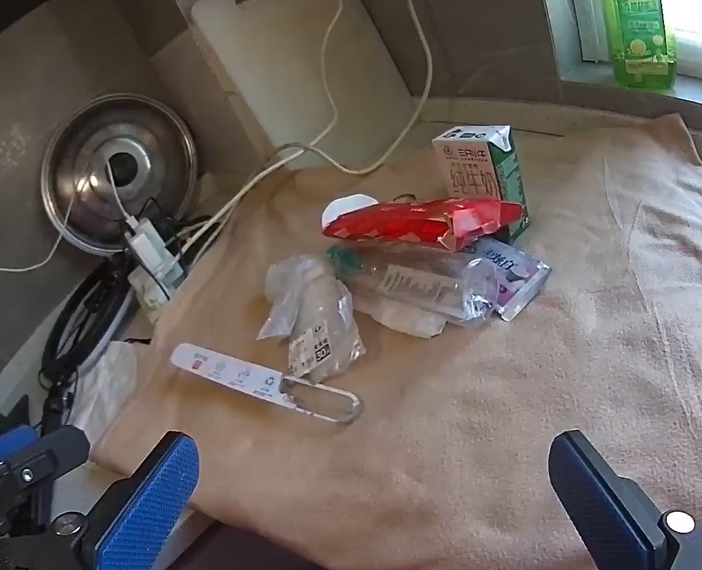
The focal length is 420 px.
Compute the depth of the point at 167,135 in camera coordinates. 68.9 cm.
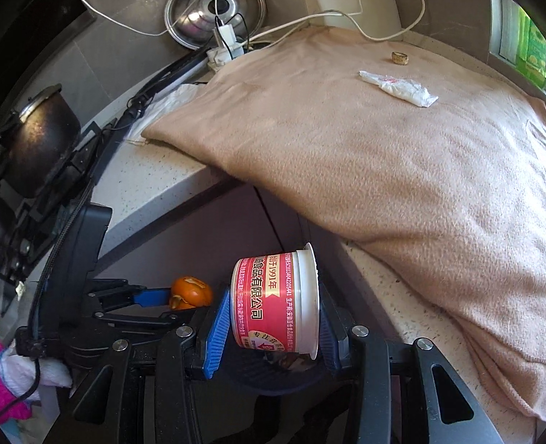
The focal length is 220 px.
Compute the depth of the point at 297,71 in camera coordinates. 29.0 cm.
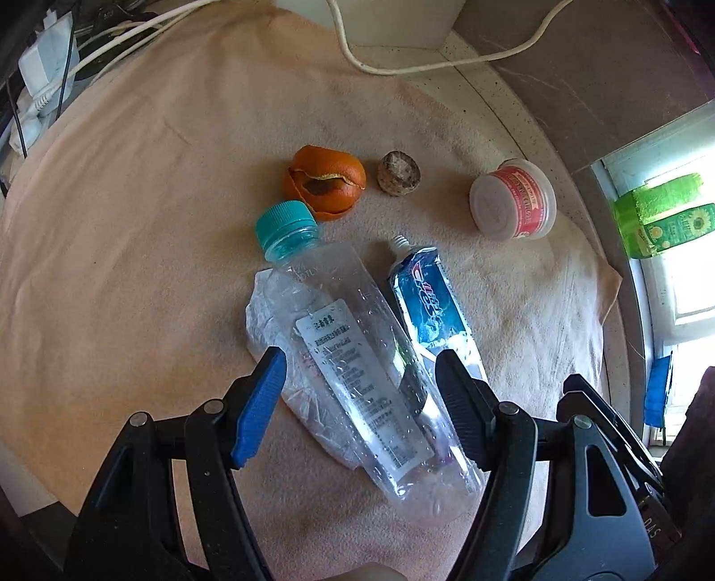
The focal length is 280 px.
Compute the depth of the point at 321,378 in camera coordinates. 14.4 cm.
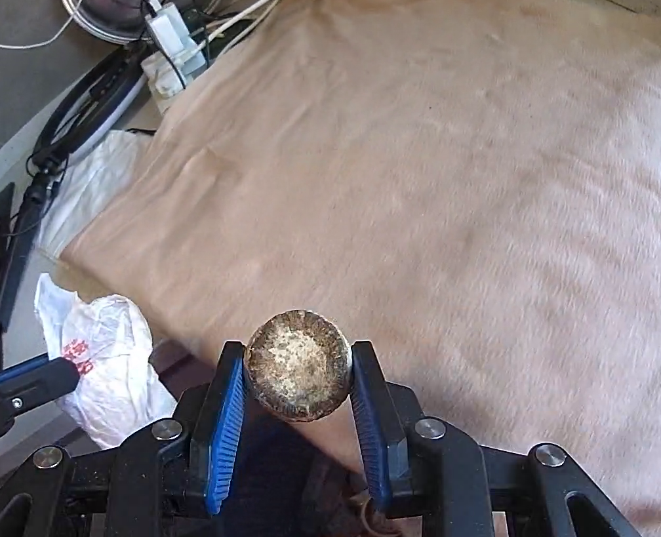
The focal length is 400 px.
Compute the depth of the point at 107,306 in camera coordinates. 18.2 cm.
